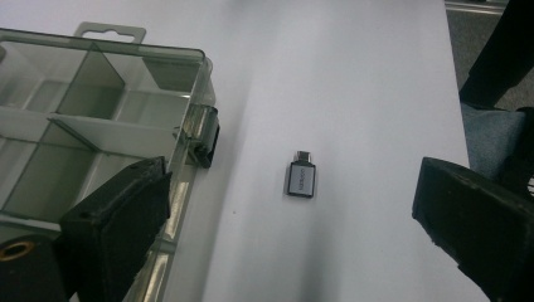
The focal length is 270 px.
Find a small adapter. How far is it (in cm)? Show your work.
Pixel: (301, 186)
Opposite edges: (299, 197), (305, 153)
Size in the image = √((305 - 299)² + (197 - 153)²) = 44 px
True size ≈ 2.5 cm
Depth = focal length · true size / size in the image = 270 · 2.5 / 44 = 15.3 cm
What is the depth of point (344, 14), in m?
0.208
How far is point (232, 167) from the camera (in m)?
0.159
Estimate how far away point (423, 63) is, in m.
0.188
